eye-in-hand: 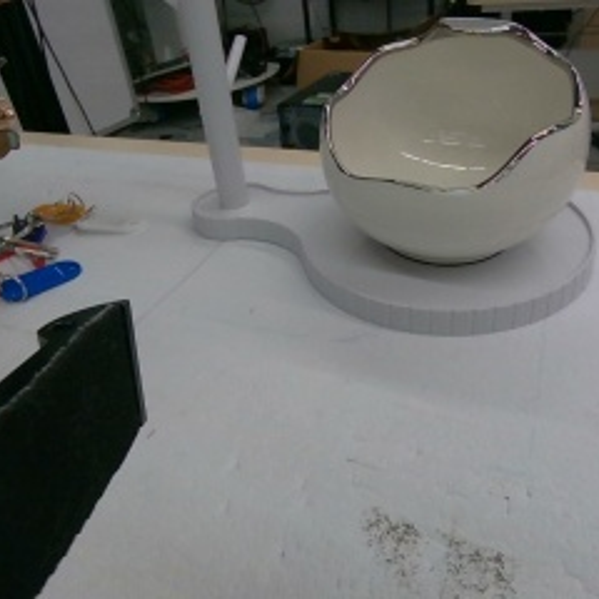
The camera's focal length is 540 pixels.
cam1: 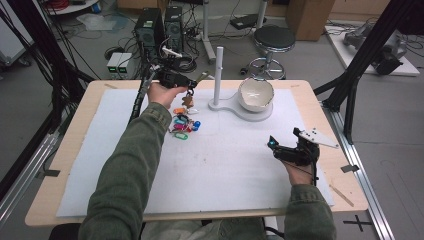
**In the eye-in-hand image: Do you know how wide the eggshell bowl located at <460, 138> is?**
0.124 m

